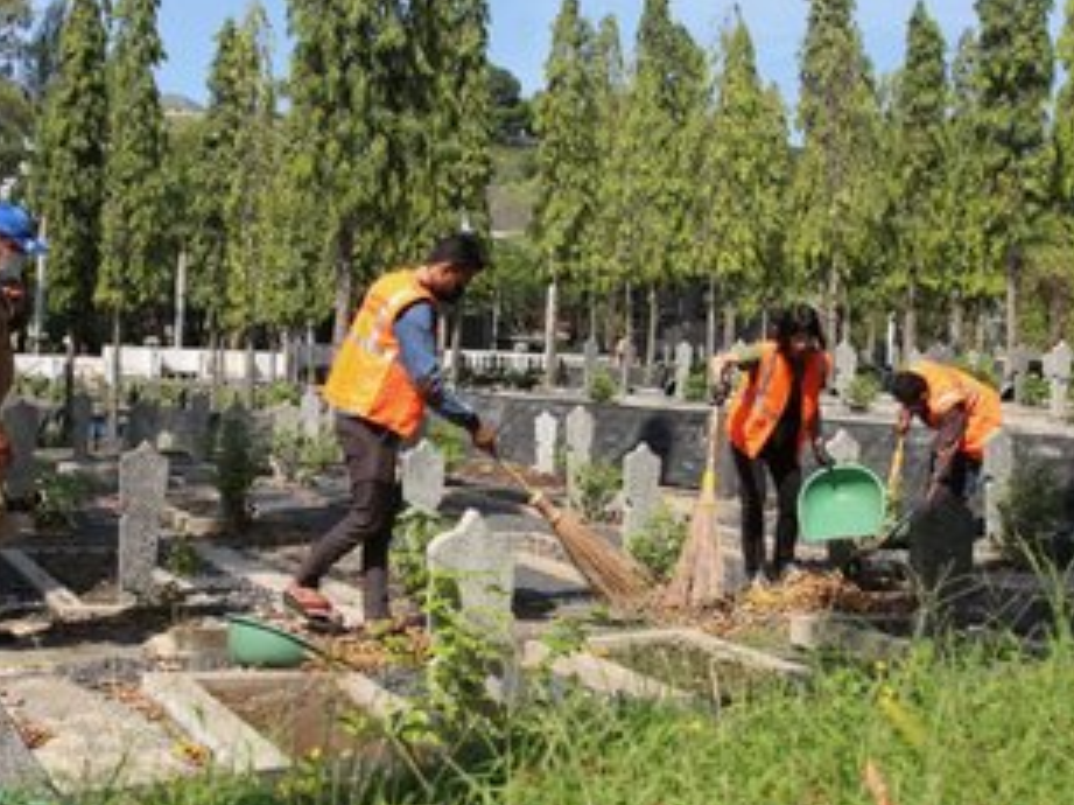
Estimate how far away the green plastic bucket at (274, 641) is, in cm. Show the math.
Opposite edges: (225, 643), (311, 649)
Actual size: about 33.0 cm
Size in pixels = sqrt((311 - 225)^2 + (649 - 643)^2) = 86 px
Focal length: about 1540 px
Distance from the camera = focal length * actual size / size in pixels = 1540 * 33.0 / 86 = 590.9 cm
